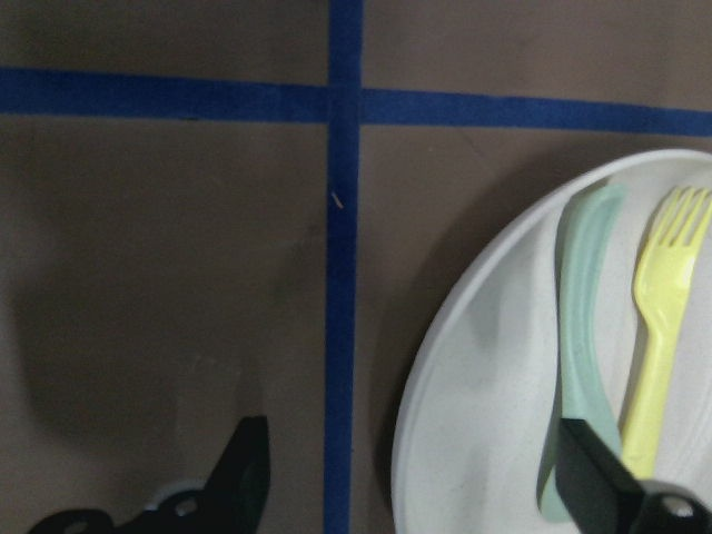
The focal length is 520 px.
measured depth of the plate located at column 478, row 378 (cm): 19.6
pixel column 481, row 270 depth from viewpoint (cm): 17.2
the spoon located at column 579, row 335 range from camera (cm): 20.5
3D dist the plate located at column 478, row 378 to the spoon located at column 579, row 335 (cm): 4.5
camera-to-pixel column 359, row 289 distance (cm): 17.1
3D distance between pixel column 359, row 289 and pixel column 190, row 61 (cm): 8.4
